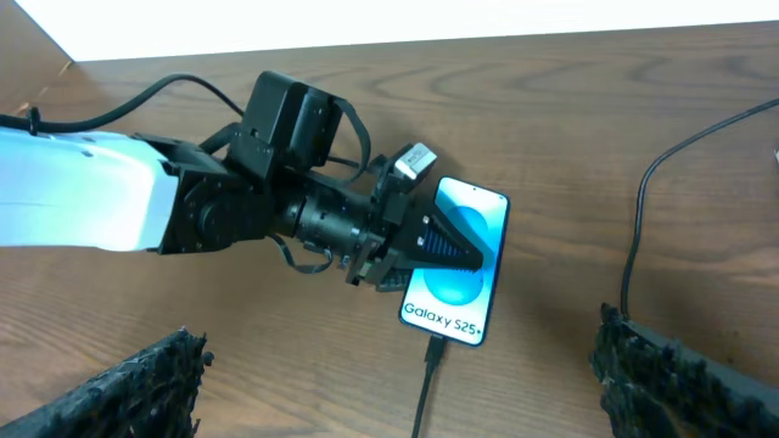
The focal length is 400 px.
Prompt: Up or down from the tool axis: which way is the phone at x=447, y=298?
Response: Go down.

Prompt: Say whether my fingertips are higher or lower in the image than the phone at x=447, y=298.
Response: The fingertips are lower in the image.

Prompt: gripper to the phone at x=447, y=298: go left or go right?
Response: Right, as far as I can tell.

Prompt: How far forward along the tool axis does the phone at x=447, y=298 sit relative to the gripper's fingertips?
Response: 22.2 cm from the fingertips.

